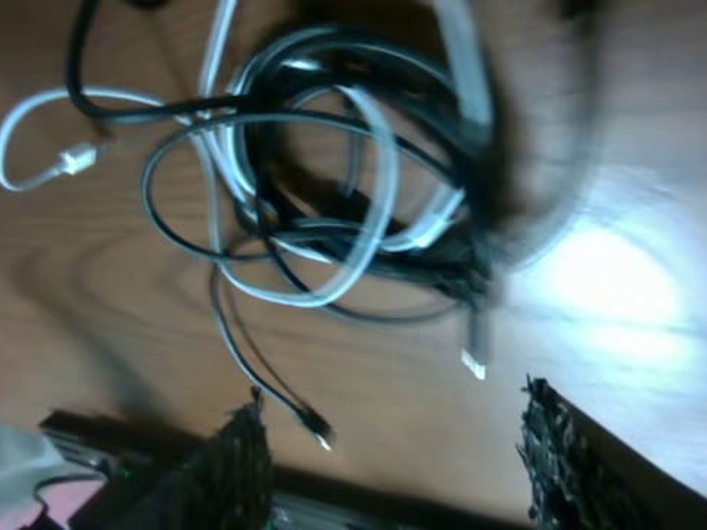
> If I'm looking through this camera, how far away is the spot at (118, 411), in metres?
roughly 0.47 m
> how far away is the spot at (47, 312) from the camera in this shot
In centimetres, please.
roughly 42 cm
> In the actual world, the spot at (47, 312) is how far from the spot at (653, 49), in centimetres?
roughly 47 cm
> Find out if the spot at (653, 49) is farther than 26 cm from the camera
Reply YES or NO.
NO
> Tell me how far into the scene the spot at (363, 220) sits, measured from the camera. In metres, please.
roughly 0.20 m
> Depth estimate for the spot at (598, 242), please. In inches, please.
roughly 6 in
